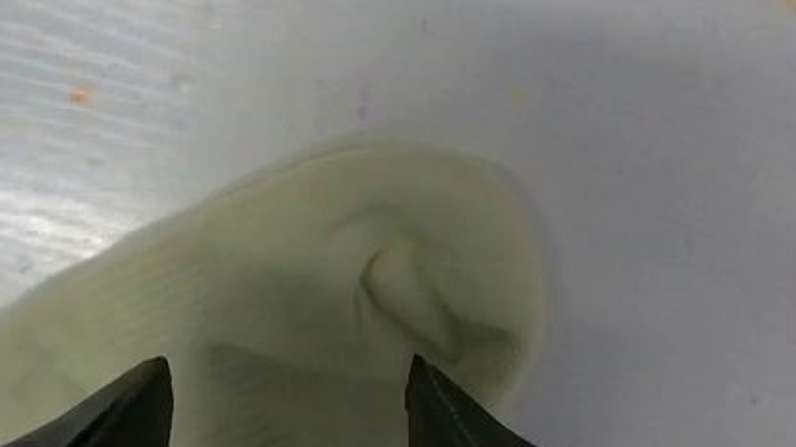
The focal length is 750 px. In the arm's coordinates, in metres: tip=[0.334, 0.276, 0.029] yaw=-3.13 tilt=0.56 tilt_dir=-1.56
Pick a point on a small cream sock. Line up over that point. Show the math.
Small cream sock: pixel (291, 293)
Going straight down, the gripper lands at: (290, 348)
Error right in the picture ~ 0.000 m
Error up in the picture ~ 0.013 m
Picture right, in the arm's axes = (cos(yaw), sin(yaw)) = (cos(-3.13), sin(-3.13)) = (-1.000, -0.012)
Picture up, in the arm's axes = (-sin(yaw), cos(yaw)) = (0.012, -1.000)
Move = error right * picture right + error up * picture up = 0.000 * (-1.000, -0.012) + 0.013 * (0.012, -1.000) = (0.000, -0.013) m
Goal = tip + move = (0.334, 0.276) + (0.000, -0.013) = (0.334, 0.263) m
Length of the move = sqrt(0.000**2 + (-0.013)**2) = 0.013 m
Lined up before the move (within 0.02 m)? 0.013 < 0.02, so yes
